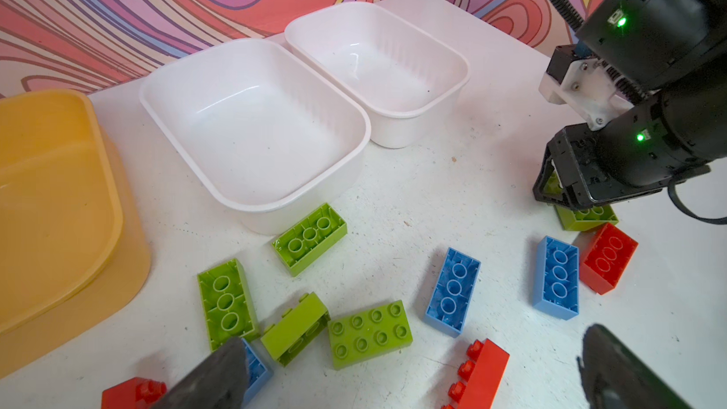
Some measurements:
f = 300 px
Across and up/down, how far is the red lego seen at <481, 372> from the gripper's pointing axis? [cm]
Right: 6.9 centimetres and down: 12.0 centimetres
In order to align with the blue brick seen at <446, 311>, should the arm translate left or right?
Right
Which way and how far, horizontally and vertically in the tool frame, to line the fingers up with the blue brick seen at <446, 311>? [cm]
Right: 5.2 centimetres and down: 11.8 centimetres
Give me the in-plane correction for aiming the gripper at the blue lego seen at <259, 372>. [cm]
Left: 9.5 centimetres and down: 12.6 centimetres
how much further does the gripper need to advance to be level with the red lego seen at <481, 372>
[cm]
7.3 centimetres
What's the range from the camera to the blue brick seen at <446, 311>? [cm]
25.7 centimetres
